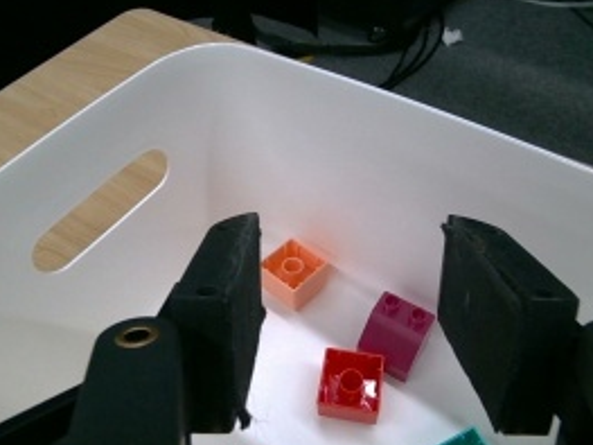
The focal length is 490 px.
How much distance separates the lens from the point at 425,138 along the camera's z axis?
20.4 cm

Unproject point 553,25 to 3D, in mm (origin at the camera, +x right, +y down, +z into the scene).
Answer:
(857, -654, 1617)

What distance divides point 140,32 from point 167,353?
1.793 ft

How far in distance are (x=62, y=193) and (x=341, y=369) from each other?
164mm

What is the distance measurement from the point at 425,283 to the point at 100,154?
0.588 ft

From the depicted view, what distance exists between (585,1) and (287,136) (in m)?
1.870

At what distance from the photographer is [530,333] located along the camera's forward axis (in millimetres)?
72

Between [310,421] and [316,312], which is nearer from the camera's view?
[310,421]

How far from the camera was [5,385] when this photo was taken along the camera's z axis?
19.7cm

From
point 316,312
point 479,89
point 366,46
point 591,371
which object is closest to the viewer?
point 591,371

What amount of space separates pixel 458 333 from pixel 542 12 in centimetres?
192.3

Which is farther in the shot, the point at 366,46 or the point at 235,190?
the point at 366,46

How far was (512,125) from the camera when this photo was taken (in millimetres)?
1355

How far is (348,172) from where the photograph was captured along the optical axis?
0.249 meters

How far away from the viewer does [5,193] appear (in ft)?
0.667

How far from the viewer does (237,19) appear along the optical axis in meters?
1.379

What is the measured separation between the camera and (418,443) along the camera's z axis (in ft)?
0.822

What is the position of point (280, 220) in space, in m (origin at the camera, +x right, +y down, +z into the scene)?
(-0.010, -0.001, 0.315)

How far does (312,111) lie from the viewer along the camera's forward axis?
0.772ft

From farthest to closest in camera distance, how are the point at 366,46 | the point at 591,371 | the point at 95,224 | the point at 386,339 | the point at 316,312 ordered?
the point at 366,46 > the point at 95,224 > the point at 316,312 > the point at 386,339 > the point at 591,371

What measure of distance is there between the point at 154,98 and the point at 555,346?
214 mm

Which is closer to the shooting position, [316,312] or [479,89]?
[316,312]

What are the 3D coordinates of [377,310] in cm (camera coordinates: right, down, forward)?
(4.5, 4.8, 26.8)
